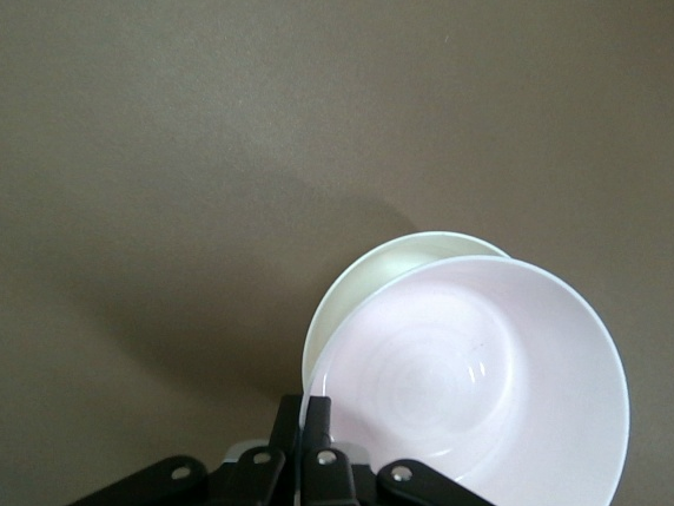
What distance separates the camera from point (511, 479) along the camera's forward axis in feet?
0.619

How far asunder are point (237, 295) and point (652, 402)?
9.96 inches

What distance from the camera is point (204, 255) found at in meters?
0.221

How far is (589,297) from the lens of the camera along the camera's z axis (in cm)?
25.8

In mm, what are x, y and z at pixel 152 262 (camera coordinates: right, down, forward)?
(-88, 4, 217)

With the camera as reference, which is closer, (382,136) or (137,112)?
(137,112)

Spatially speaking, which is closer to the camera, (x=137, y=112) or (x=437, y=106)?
(x=137, y=112)

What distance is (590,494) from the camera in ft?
0.542

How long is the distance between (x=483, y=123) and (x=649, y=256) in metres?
0.128

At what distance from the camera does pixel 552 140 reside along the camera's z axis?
0.244 meters

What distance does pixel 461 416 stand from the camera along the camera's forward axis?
206 millimetres

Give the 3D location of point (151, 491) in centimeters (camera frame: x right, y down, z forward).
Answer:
(-4.2, 5.4, 10.2)

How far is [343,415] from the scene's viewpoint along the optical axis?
195mm

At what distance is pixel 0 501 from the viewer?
0.709 ft

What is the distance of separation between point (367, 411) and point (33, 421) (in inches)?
6.26

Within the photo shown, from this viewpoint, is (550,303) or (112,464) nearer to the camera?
(550,303)

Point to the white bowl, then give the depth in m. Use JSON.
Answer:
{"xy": [365, 281], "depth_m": 0.221}

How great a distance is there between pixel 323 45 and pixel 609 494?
0.219 metres

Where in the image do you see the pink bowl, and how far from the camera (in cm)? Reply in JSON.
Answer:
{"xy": [483, 387], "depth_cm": 20.5}
